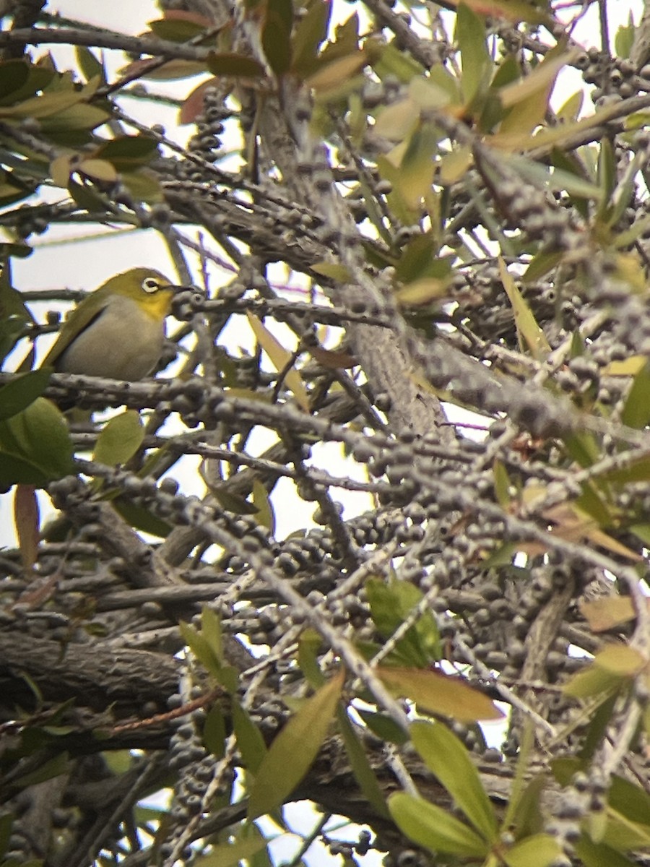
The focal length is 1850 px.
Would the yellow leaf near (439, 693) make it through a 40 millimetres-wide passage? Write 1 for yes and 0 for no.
1

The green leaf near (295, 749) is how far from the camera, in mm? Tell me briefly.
821 millimetres, roughly.

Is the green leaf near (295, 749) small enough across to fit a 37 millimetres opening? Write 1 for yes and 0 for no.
1

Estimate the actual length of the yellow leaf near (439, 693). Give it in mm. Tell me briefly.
59 millimetres, roughly.

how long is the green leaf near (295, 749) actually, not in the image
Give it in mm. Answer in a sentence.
I'd put the green leaf near (295, 749) at 77 millimetres.

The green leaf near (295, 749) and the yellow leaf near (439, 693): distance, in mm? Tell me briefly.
Approximately 69 millimetres.

